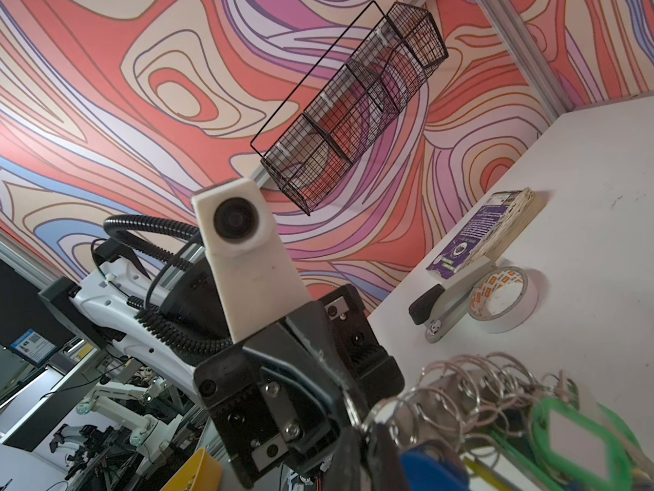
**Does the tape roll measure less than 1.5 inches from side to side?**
no

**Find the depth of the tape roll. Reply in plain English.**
The distance between the lens and the tape roll is 17.5 inches.

